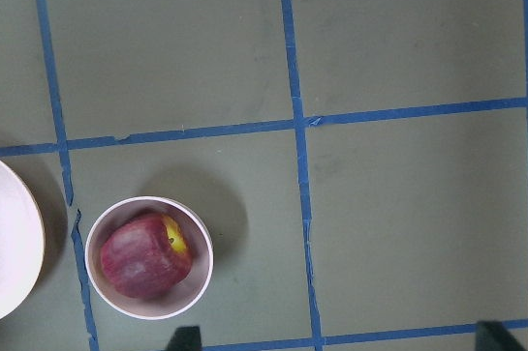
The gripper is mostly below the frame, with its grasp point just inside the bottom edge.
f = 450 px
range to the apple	406 mm
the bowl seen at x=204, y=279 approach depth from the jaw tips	271 mm
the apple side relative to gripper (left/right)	left
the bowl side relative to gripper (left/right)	left
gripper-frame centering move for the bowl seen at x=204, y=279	109 mm to the left and 76 mm down
